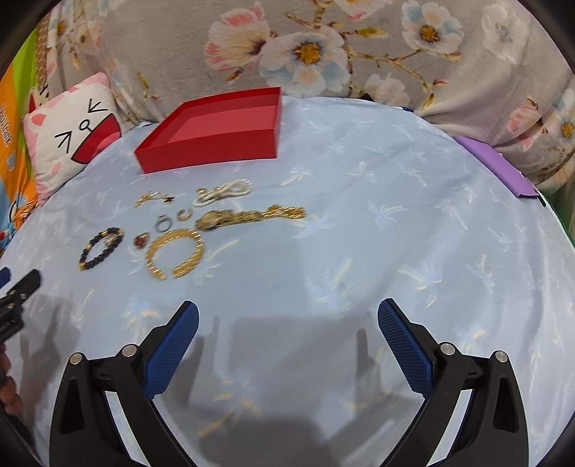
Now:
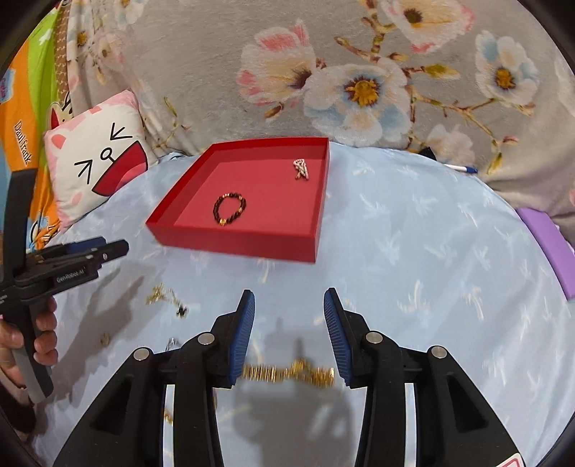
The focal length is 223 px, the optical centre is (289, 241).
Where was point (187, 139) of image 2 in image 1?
[157, 108]
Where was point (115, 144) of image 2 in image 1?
[93, 116]
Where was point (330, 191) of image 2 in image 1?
[284, 121]
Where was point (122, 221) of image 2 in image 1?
[104, 173]
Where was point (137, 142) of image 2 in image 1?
[111, 114]
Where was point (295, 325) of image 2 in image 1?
[267, 187]
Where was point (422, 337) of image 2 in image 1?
[373, 188]
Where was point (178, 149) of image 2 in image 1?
[147, 119]
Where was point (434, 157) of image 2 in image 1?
[372, 100]
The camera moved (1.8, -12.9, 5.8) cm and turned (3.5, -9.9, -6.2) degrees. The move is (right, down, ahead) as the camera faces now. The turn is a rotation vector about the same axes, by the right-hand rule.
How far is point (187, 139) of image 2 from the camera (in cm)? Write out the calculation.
Match in image 1: (157, 108)
Lens distortion: too large to triangulate
Estimated depth: about 54.1 cm
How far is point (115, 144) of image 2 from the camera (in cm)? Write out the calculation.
Match in image 1: (93, 116)
Lens distortion: too large to triangulate
Estimated depth: about 42.8 cm
